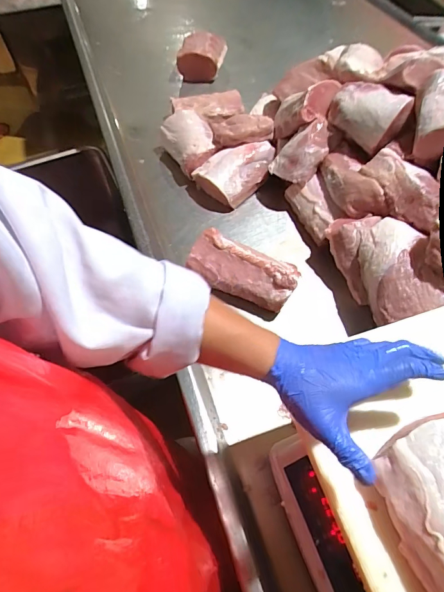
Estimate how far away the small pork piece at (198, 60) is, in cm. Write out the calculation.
Opposite edges: (201, 31), (201, 83)
True size ~ 15.2 cm
Size in the image = 83 - 31 = 52 px
Focal length ~ 380 px
Distance = focal length * true size / size in the image = 380 * 15.2 / 52 = 111.1 cm
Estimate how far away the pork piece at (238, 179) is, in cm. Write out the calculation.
Opposite edges: (207, 195), (269, 142)
True size ~ 17.9 cm
Size in the image = sqrt((269 - 207)**2 + (195 - 142)**2) = 82 px
Distance = focal length * true size / size in the image = 380 * 17.9 / 82 = 83.0 cm
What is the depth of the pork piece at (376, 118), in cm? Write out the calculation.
Opposite edges: (341, 87), (398, 132)
True size ~ 14.1 cm
Size in the image = sqrt((398 - 341)**2 + (132 - 87)**2) = 73 px
Distance = focal length * true size / size in the image = 380 * 14.1 / 73 = 73.4 cm
